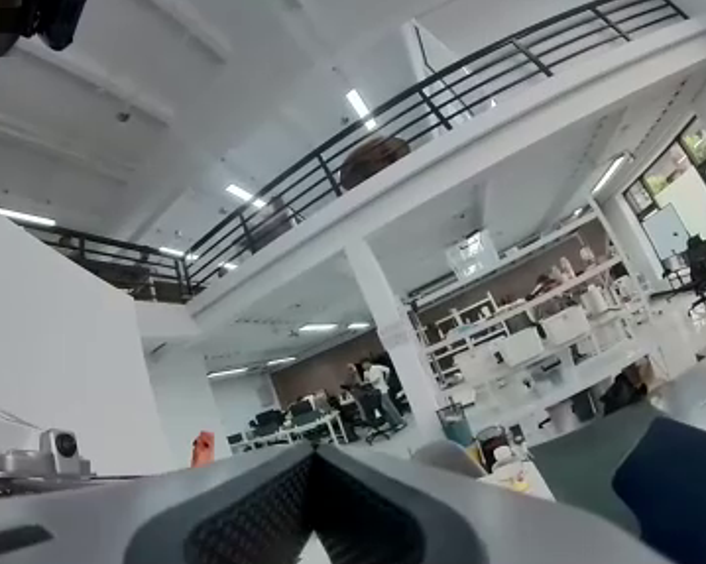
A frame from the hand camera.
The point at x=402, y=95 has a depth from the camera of 10 feet.
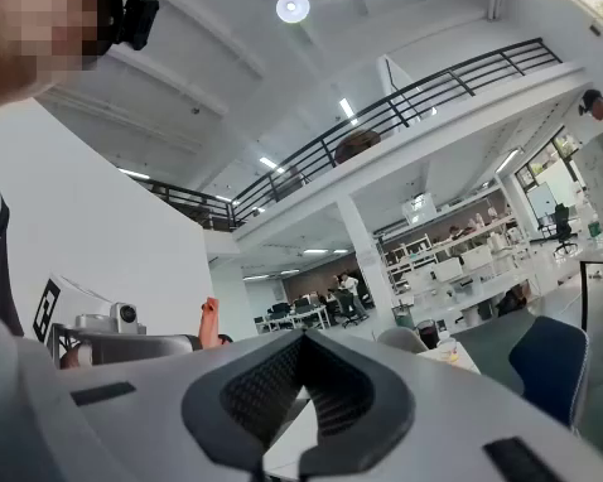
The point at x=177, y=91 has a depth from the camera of 10 feet.
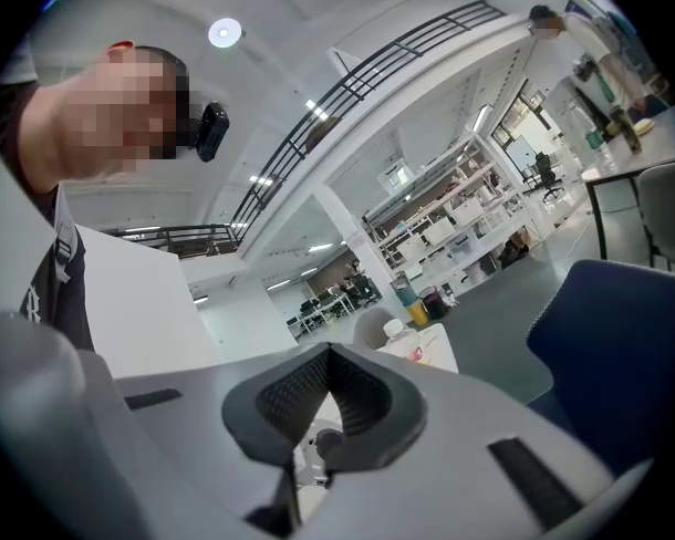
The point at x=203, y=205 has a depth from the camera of 13 feet.
